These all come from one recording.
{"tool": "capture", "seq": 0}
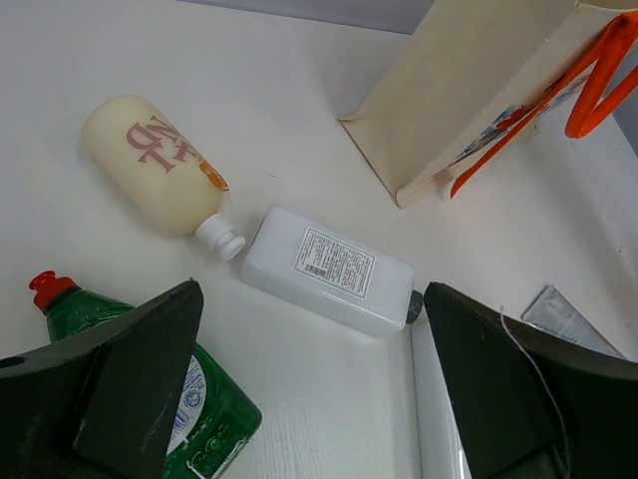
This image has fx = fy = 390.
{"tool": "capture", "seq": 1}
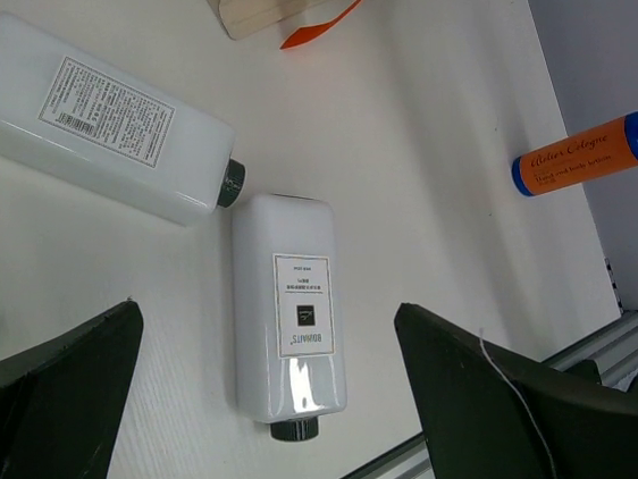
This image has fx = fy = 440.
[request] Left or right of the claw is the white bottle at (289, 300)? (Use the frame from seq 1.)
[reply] Right.
